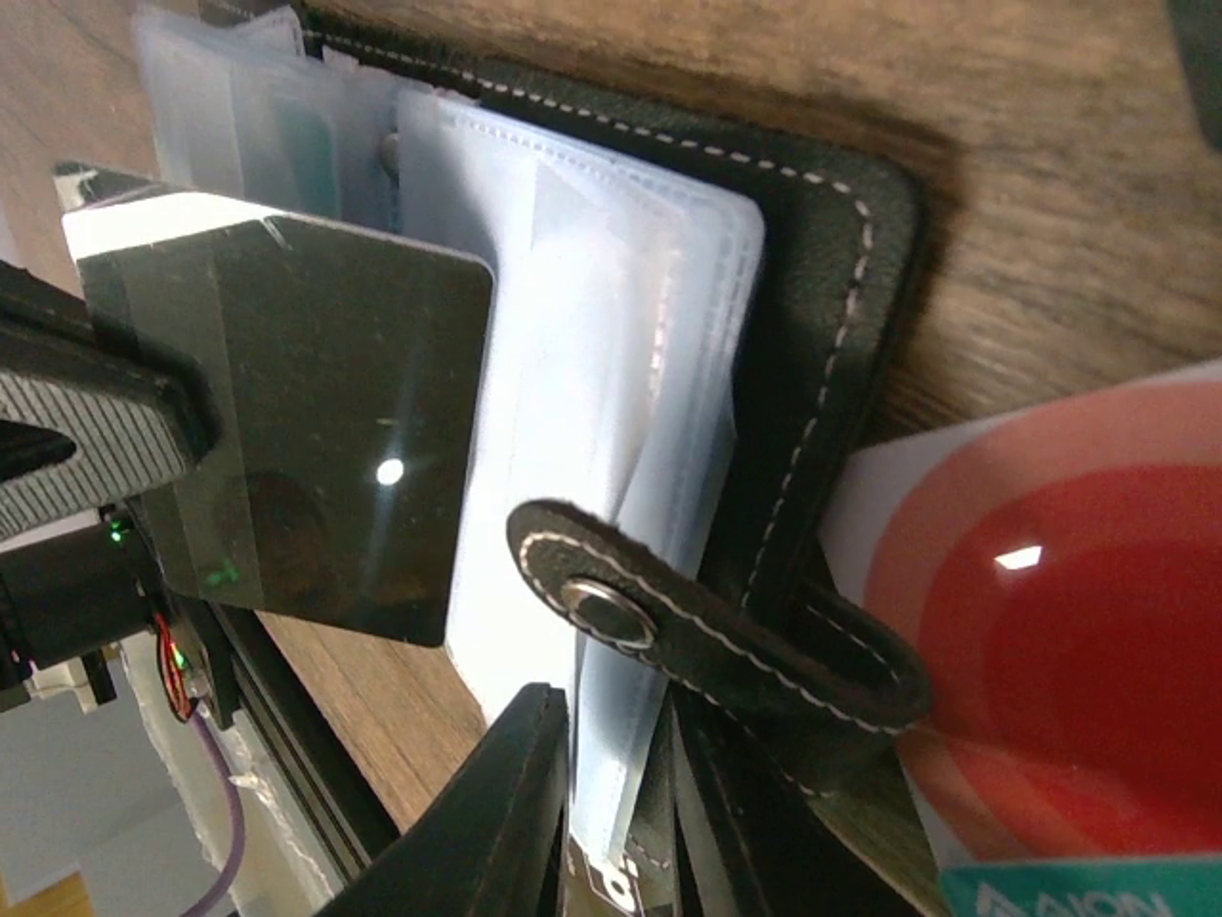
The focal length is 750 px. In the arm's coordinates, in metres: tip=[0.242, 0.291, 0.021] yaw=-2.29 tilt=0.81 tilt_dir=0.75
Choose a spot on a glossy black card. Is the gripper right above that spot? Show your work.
Glossy black card: pixel (325, 339)
Where the gripper would land: (639, 714)
Error right in the picture ≈ -0.046 m
Error up in the picture ≈ 0.046 m
Picture right, in the arm's axes = (cos(yaw), sin(yaw)) = (cos(-2.29), sin(-2.29)) = (-0.659, -0.752)
Picture up, in the arm's axes = (-sin(yaw), cos(yaw)) = (0.752, -0.659)
Move = error right × picture right + error up × picture up = -0.046 × (-0.659, -0.752) + 0.046 × (0.752, -0.659) = (0.065, 0.004) m
Target = tip + move = (0.242, 0.291) + (0.065, 0.004) = (0.307, 0.295) m
Length of the move = √(0.065² + 0.004²) = 0.065 m
Lined up (within 0.02 m)? 0.065 ≥ 0.02, so no
